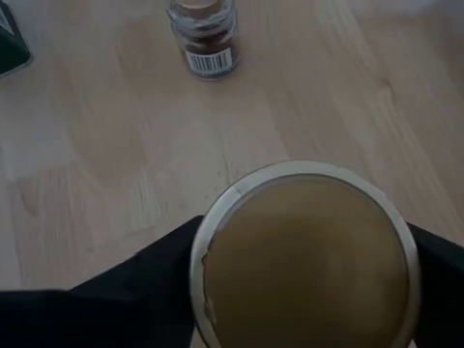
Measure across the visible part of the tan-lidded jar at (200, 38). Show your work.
Physical span ≈ 3.4 cm
Opposite edges: (177, 40), (235, 36)
Apparent span = √((235 - 177)² + (40 - 36)²) = 58 px
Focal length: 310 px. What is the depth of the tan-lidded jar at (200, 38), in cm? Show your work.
Distance from the camera = focal length · physical span / apparent span = 310 · 3.4 / 58 = 18.2 cm
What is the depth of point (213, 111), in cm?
21.0
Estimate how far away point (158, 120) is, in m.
0.208
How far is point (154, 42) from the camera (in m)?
0.224
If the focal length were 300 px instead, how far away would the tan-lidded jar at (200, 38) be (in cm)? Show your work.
Distance from the camera = focal length · physical span / apparent span = 300 · 3.4 / 58 = 17.6 cm
